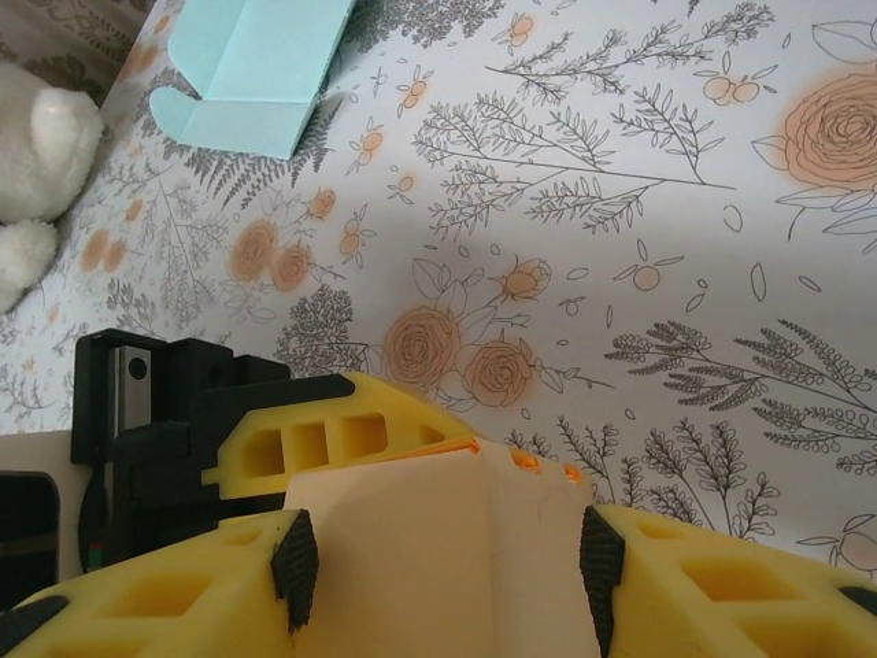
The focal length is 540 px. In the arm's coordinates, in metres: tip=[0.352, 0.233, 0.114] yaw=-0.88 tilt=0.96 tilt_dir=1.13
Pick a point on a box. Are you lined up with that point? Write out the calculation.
Box: pixel (439, 549)
Going straight down, the gripper lands at: (449, 532)
Gap right in the picture: about -0.002 m
Gap up in the picture: about -0.002 m
Picture right, in the arm's axes = (cos(yaw), sin(yaw)) = (cos(-0.88), sin(-0.88)) = (0.637, -0.771)
Picture up, in the arm's axes = (-sin(yaw), cos(yaw)) = (0.771, 0.637)
Move = gap right * picture right + gap up * picture up = -0.002 * (0.637, -0.771) + (-0.002) * (0.771, 0.637) = (-0.003, 0.000) m
Goal = tip + move = (0.352, 0.233) + (-0.003, 0.000) = (0.349, 0.233) m
Distance to move = sqrt((-0.003)^2 + 0.000^2) = 0.003 m
Lined up (within 0.02 m)? 0.003 < 0.02, so yes
